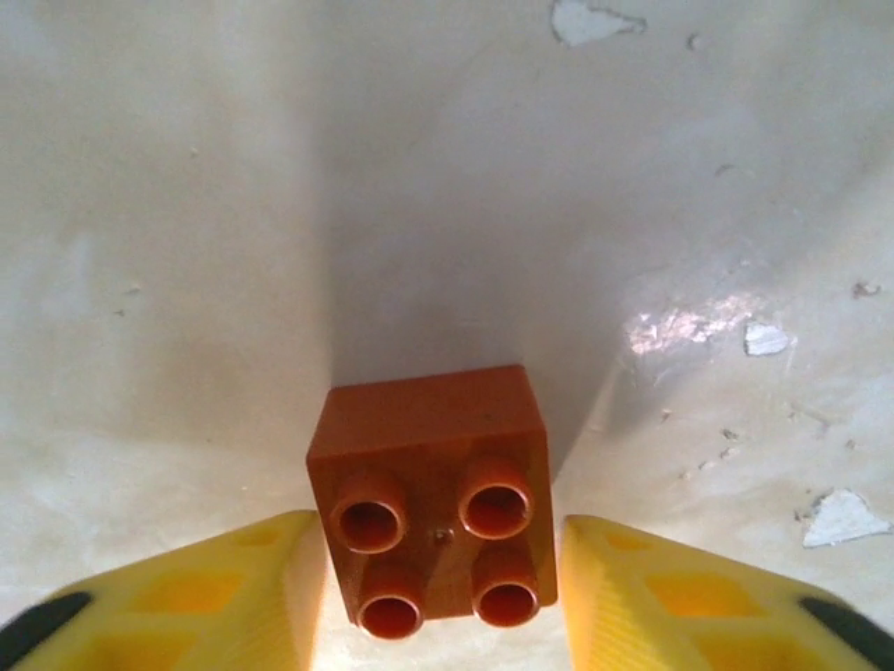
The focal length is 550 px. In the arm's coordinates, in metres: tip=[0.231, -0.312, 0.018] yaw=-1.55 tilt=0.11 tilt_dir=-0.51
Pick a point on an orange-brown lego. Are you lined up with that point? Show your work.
Orange-brown lego: pixel (429, 467)
Where the gripper would land: (442, 540)
Gap right in the image: about -0.003 m
Gap up in the image: about 0.023 m
Image right, in the arm's axes = (cos(yaw), sin(yaw)) = (cos(-1.55), sin(-1.55)) = (0.021, -1.000)
Image up, in the arm's axes = (-sin(yaw), cos(yaw)) = (1.000, 0.021)
Move = gap right * image right + gap up * image up = -0.003 * (0.021, -1.000) + 0.023 * (1.000, 0.021) = (0.023, 0.003) m
Target = tip + move = (0.231, -0.312) + (0.023, 0.003) = (0.254, -0.309) m
Distance to move = sqrt(0.023^2 + 0.003^2) = 0.023 m
Lined up (within 0.02 m)? 0.023 >= 0.02, so no
